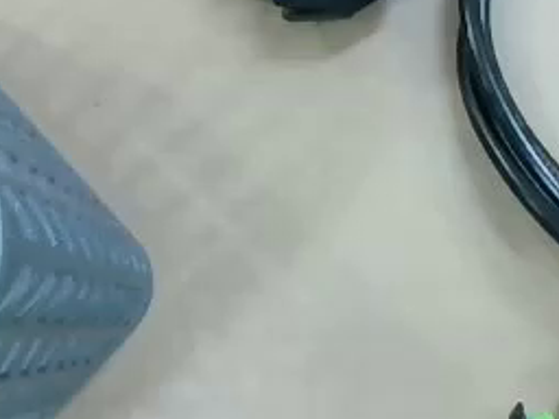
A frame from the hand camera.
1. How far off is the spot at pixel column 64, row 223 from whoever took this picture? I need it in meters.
Approximately 0.164 m.
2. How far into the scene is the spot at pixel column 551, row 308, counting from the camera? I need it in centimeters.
That's 23.1 cm.
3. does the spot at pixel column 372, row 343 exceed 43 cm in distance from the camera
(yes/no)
no
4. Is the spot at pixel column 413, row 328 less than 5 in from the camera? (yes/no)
no
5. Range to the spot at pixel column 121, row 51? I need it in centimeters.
Close to 25.8 cm.
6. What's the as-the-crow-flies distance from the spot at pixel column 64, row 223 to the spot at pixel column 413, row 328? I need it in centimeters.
Straight line: 11.7 cm.
